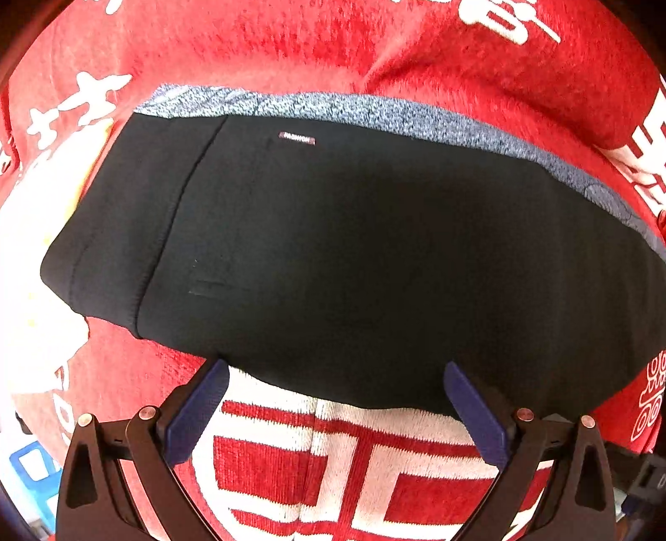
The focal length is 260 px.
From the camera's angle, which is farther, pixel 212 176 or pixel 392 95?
pixel 392 95

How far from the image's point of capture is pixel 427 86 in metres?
0.182

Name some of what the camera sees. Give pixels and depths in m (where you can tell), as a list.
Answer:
- red blanket (291, 44)
- speckled grey waistband (374, 111): 0.144 m
- small label (296, 138): 0.138 m

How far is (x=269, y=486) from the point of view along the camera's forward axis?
9.2 cm

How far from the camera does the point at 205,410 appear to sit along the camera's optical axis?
8.0 cm

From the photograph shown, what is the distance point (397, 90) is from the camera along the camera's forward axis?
7.35 inches

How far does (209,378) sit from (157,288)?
56 millimetres

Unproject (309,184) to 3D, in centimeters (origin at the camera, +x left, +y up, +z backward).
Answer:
(1.2, 4.4, -12.8)

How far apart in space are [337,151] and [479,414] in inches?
5.64

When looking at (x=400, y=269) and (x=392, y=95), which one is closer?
(x=400, y=269)

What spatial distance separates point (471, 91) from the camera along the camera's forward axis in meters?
0.177

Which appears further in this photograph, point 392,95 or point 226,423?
point 392,95

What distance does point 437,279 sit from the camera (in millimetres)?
116

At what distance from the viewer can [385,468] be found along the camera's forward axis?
0.097 m

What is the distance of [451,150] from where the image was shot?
141 mm

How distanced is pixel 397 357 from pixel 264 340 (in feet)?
0.193

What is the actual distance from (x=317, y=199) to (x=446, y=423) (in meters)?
0.127

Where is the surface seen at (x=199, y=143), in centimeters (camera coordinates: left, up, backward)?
(8.5, 8.1, -13.5)
